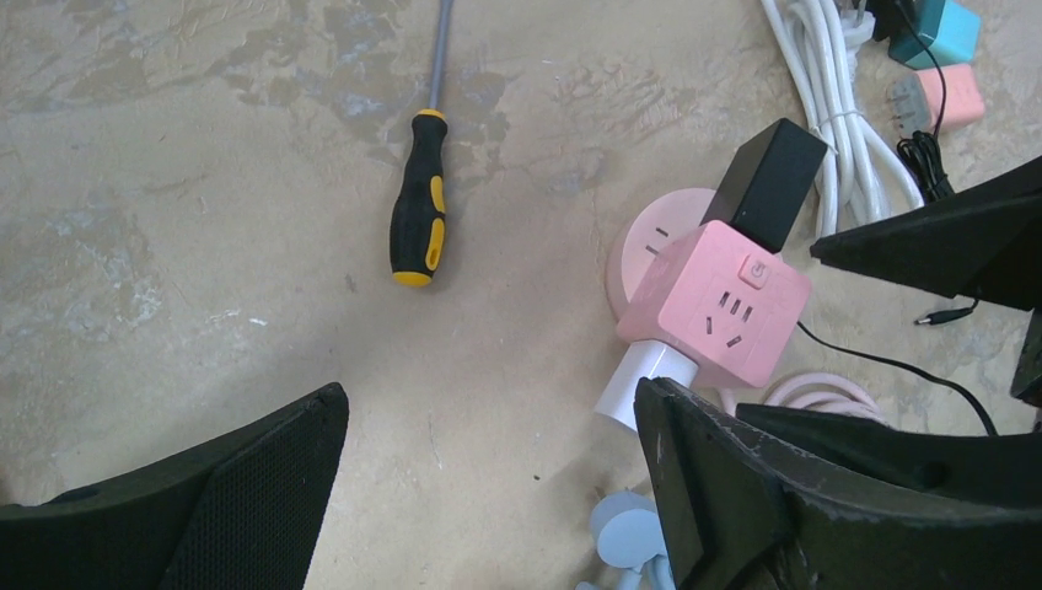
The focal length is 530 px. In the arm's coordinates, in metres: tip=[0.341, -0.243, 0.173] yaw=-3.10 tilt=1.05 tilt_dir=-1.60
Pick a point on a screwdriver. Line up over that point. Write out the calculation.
Screwdriver: pixel (418, 218)
Going straight down, the gripper lands at: (481, 397)
Gap right in the image ≈ -0.035 m
Gap up in the image ≈ 0.092 m
Image right, in the arm's axes = (cos(yaw), sin(yaw)) = (cos(-3.10), sin(-3.10)) = (-0.999, -0.042)
Image up, in the arm's axes = (-sin(yaw), cos(yaw)) = (0.042, -0.999)
Move = gap right × image right + gap up × image up = -0.035 × (-0.999, -0.042) + 0.092 × (0.042, -0.999) = (0.039, -0.090) m
New position = tip + move = (0.341, -0.243) + (0.039, -0.090) = (0.380, -0.333) m
Distance to move = √(0.039² + (-0.090)²) = 0.098 m
Lined up before the move (within 0.02 m)? 0.098 ≥ 0.02, so no
